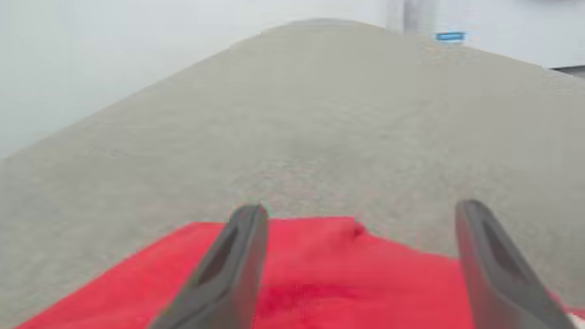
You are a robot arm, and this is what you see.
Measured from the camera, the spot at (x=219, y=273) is 0.085 meters away.
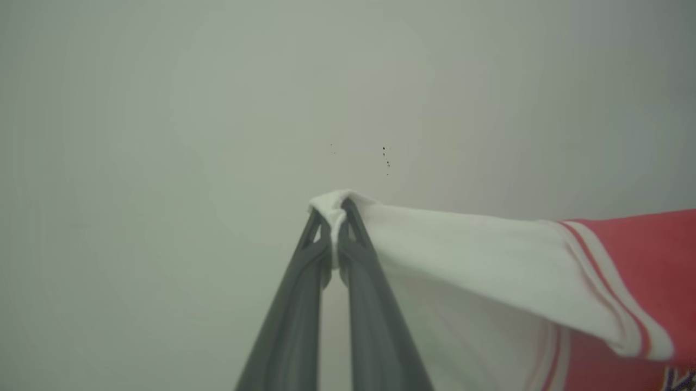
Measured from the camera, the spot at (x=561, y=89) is 0.481 meters away.
